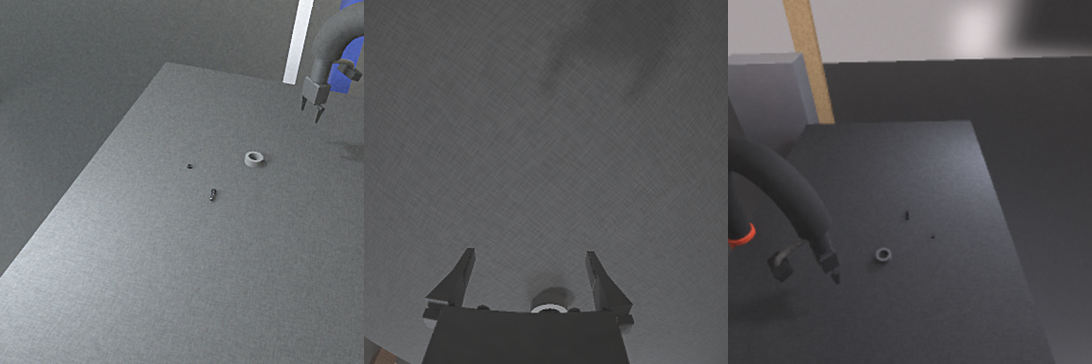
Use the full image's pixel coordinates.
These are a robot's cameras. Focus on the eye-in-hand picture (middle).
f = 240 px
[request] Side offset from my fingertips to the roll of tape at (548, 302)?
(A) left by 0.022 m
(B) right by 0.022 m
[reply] (B) right by 0.022 m
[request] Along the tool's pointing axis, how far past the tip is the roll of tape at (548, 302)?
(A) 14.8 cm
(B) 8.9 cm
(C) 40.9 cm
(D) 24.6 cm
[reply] (B) 8.9 cm
